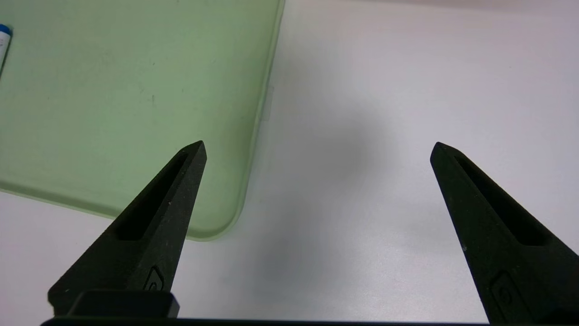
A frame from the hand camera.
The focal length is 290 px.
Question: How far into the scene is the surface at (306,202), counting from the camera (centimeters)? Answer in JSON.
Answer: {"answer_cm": 24.4}

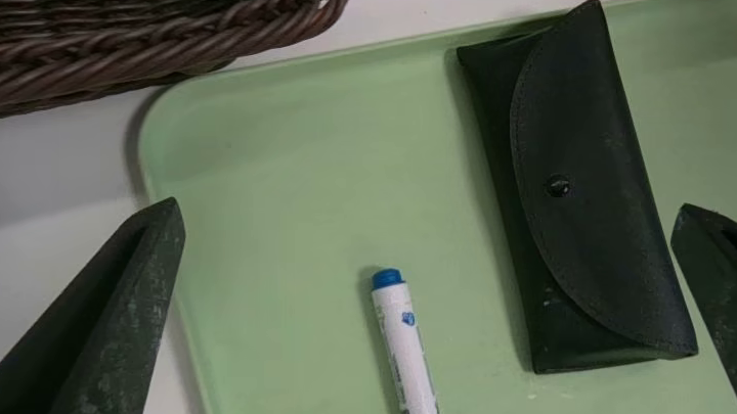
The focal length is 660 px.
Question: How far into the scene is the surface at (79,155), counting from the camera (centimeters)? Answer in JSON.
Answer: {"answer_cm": 29.5}

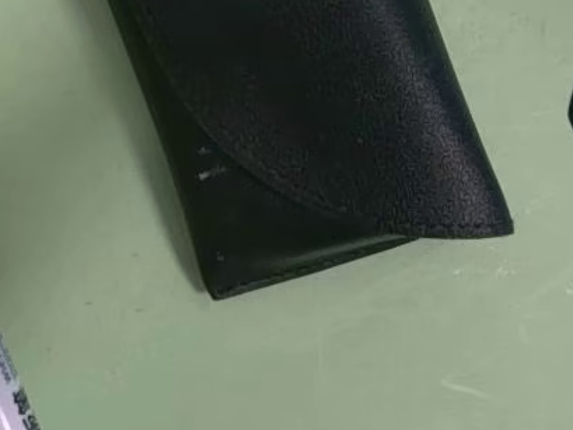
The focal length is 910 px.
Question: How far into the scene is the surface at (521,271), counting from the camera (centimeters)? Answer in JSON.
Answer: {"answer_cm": 25.1}

